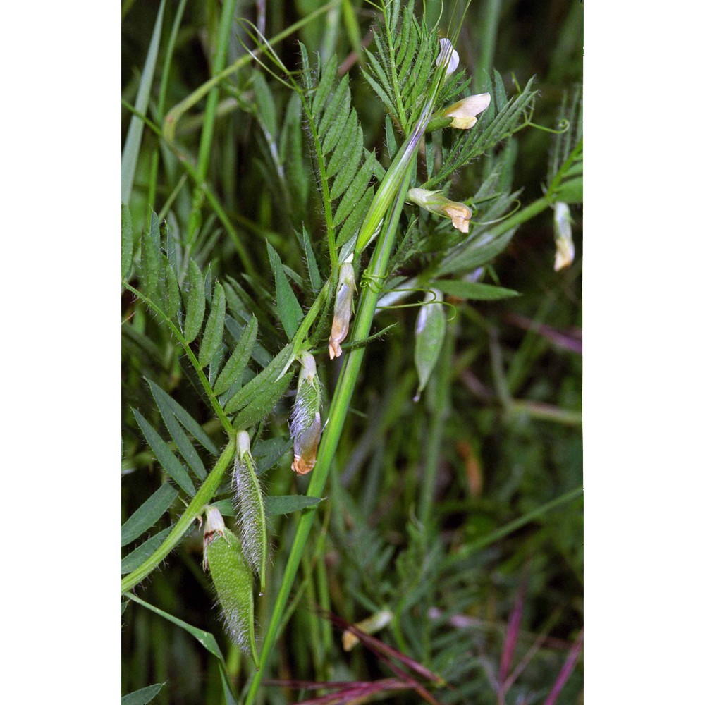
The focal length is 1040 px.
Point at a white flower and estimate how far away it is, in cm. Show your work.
Pixel: (342, 309)
Edges: (332, 359), (350, 262)
Size in the image = √((350 − 332)² + (359 − 262)²) = 99 px
Real size ≈ 1.9 cm
Depth = focal length × real size ÷ size in the image = 1040 × 1.9 ÷ 99 = 20.0 cm
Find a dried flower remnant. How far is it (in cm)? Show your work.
Pixel: (306, 417)
Edges: (303, 474), (309, 352)
Size in the image = √((309 − 303)² + (474 − 352)²) = 122 px
Real size ≈ 2.5 cm
Depth = focal length × real size ÷ size in the image = 1040 × 2.5 ÷ 122 = 21.3 cm
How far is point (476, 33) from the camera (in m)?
0.360
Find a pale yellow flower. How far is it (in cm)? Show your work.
Pixel: (562, 237)
Edges: (561, 201), (564, 266)
Size in the image = √((564 − 561)² + (266 − 201)²) = 65 px
Real size ≈ 1.8 cm
Depth = focal length × real size ÷ size in the image = 1040 × 1.8 ÷ 65 = 28.8 cm
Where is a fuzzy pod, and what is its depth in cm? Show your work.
Pixel: (250, 508)
Edges: (239, 431), (261, 593)
Size in the image = √((261 − 239)² + (593 − 431)²) = 163 px
Real size ≈ 3.3 cm
Depth = focal length × real size ÷ size in the image = 1040 × 3.3 ÷ 163 = 21.1 cm
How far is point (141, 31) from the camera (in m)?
0.310
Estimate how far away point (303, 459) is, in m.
0.214
